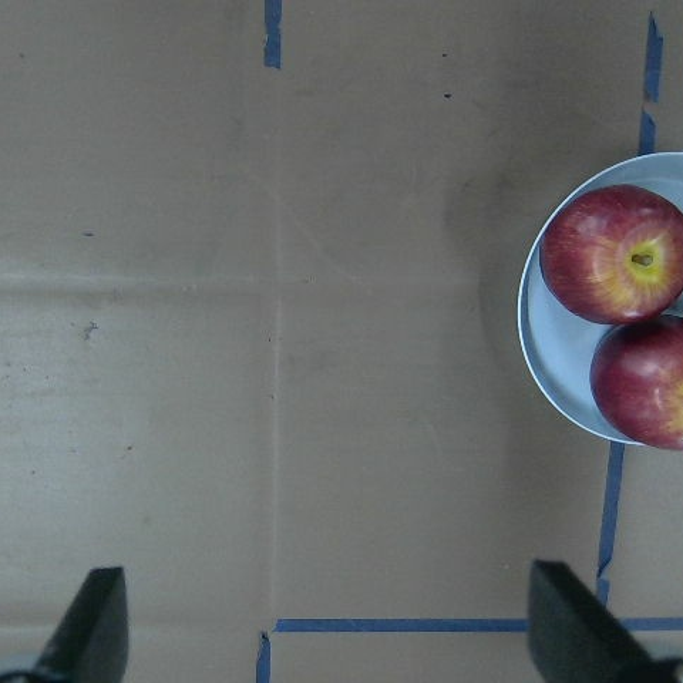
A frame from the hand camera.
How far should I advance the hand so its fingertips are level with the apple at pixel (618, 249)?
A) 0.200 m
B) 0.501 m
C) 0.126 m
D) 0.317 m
A) 0.200 m
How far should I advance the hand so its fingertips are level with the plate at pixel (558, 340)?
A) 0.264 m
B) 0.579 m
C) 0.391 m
A) 0.264 m
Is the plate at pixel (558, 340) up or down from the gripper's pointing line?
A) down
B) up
B) up
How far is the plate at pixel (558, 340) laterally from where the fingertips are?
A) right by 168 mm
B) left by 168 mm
A) right by 168 mm
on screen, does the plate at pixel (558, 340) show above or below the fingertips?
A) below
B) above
B) above
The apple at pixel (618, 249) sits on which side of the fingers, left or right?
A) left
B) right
B) right
